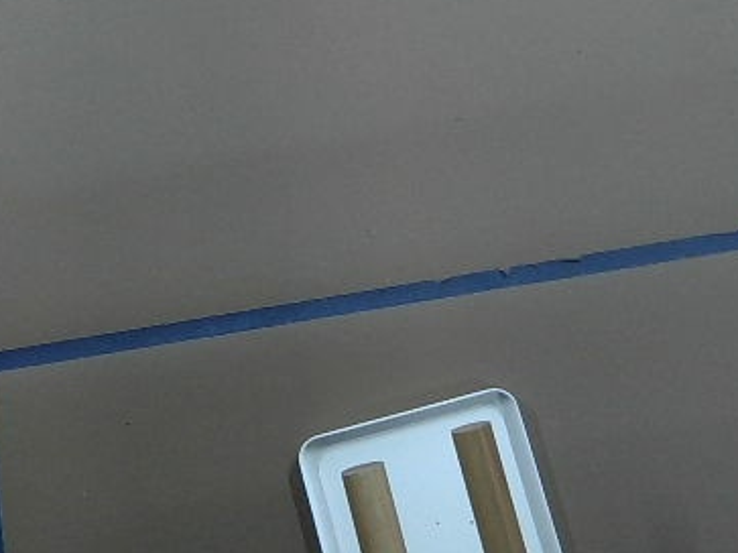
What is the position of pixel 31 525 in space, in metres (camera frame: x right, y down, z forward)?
(-0.162, 0.119, 0.454)

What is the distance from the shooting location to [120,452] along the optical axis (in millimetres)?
457

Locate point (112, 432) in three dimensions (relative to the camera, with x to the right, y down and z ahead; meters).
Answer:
(-0.124, 0.075, 0.458)

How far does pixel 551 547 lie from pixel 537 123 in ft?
0.66

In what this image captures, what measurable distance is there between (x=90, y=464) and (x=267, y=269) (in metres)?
0.13

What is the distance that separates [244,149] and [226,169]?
0.01 meters

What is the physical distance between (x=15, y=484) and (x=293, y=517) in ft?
0.45

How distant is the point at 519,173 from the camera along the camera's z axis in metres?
0.47

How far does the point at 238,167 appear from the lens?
18.37 inches

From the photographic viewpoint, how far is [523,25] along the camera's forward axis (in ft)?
1.54

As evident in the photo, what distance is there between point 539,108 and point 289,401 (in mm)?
188

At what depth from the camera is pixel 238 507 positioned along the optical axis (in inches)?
17.89

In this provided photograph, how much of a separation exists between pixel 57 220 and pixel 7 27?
0.349 feet

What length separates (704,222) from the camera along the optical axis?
46.2 cm

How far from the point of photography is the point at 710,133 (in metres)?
0.47

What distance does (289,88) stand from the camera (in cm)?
46.9

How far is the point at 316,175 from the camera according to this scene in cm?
46.6

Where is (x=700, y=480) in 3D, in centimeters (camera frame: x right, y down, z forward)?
(15.2, 9.3, 45.3)
